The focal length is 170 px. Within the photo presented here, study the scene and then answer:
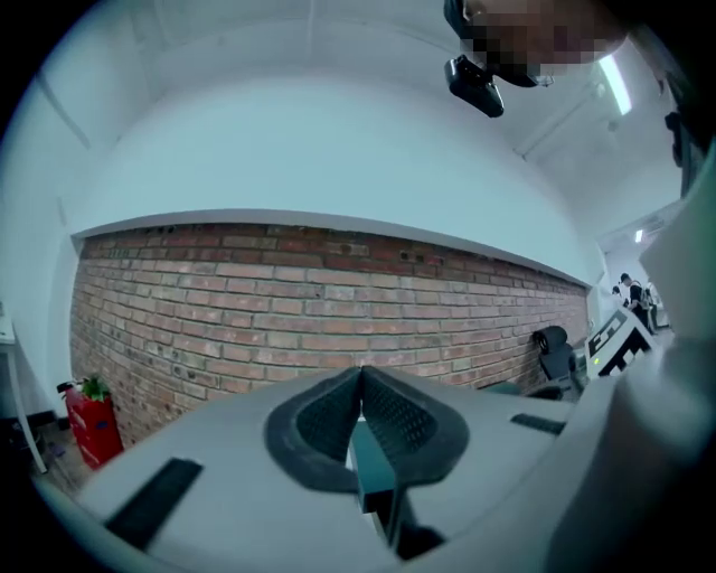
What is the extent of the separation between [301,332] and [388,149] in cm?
83.1

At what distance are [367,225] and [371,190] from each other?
0.129 metres

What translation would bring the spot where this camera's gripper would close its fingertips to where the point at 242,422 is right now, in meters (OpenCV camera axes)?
(-0.050, -0.005, -0.067)

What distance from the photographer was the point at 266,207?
45.7cm

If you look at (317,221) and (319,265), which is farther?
(319,265)

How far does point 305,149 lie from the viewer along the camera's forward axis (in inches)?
21.03

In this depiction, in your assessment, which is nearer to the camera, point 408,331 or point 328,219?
point 328,219

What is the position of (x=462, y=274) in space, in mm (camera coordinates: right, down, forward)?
(487, -50, 723)

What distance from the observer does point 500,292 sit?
0.762 meters

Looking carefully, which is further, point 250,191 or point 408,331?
point 408,331

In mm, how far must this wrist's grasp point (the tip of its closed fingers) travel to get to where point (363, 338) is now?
484

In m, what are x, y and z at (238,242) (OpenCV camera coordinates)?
(-0.458, -0.164, 0.553)

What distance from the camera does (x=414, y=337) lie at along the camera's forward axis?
613 millimetres

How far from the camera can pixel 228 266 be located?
0.530 m

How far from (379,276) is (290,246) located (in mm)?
353

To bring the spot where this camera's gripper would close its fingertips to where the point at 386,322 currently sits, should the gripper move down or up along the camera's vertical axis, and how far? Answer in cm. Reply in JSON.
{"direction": "down", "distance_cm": 8.4}

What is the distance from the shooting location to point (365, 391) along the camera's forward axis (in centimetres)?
10.1

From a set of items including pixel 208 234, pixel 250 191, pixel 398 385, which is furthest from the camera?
pixel 208 234

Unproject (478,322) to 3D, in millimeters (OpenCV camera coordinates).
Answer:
(560, 177, 689)

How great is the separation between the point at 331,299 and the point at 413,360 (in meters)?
0.384

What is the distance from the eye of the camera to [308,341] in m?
0.537

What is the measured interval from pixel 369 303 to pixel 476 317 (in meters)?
0.523

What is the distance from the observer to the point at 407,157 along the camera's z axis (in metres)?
0.634

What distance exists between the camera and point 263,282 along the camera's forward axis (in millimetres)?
547

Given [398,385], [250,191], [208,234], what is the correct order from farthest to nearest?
1. [208,234]
2. [250,191]
3. [398,385]

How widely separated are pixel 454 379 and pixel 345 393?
748mm

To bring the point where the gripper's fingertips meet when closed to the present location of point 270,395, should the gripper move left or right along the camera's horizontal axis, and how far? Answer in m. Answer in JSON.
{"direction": "left", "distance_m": 0.050}
